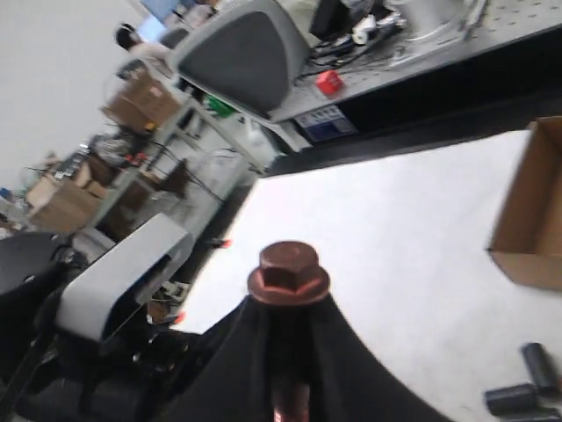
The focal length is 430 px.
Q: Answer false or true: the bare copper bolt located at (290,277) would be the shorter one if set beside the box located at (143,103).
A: true
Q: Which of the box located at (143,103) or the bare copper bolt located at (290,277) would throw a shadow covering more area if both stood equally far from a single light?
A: the box
